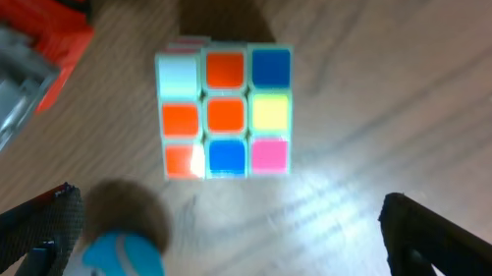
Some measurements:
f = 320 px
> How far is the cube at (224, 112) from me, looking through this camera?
The camera is 13.1cm from the cube at (224, 112).
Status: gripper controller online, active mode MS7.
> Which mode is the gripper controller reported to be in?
The gripper controller is in mode MS7.
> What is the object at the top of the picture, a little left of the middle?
It is a puzzle cube.
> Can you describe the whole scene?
A puzzle cube with coloured squares sits on a shiny brownish surface. Part of a red and grey object is at the upper left, and a rounded blue object is at the bottom left. Dark gripper fingers reach in from the lower left and lower right.
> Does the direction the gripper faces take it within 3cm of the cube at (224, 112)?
Yes
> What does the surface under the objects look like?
Brownish, with blurry shiny reflections
